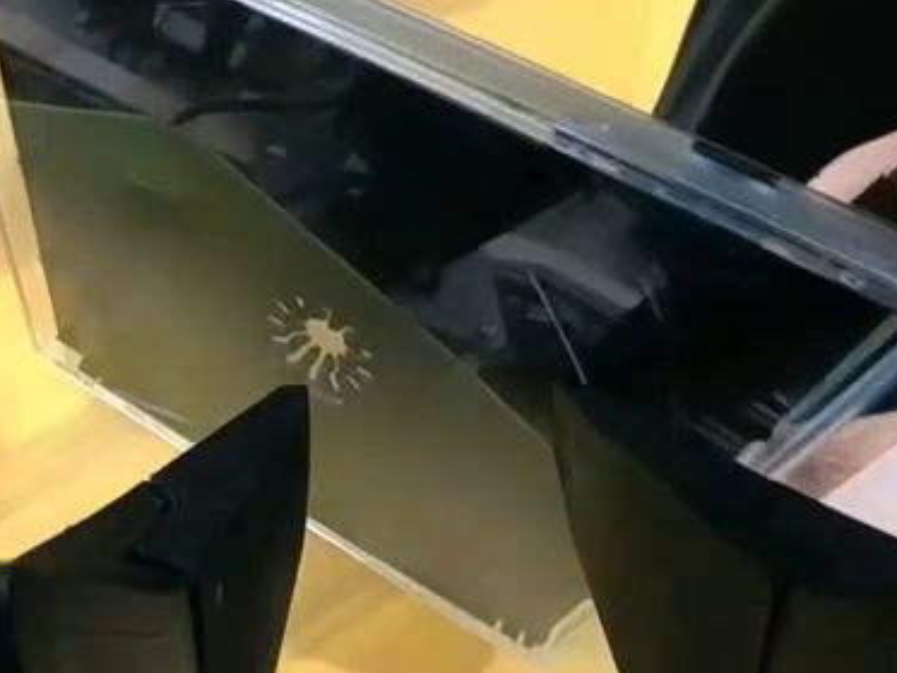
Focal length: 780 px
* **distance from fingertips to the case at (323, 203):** 35 millimeters
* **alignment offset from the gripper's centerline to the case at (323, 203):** 16 millimeters to the left, then 29 millimeters up
